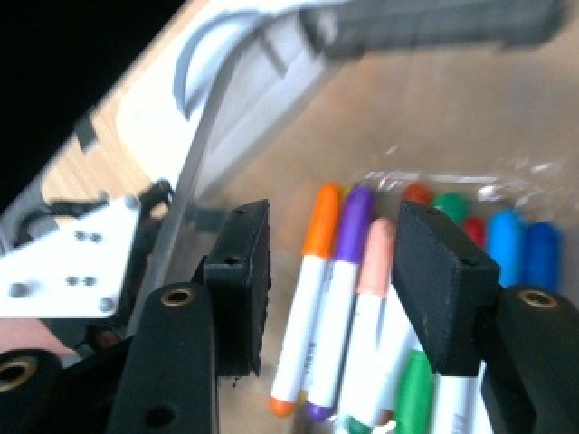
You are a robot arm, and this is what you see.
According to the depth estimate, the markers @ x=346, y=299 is 23 cm from the camera.
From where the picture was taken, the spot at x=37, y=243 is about 18 cm away.
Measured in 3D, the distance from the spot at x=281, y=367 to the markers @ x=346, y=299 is 5 cm.
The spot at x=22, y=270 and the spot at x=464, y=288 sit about 18 cm from each other.
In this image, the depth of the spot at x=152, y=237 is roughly 25 cm.
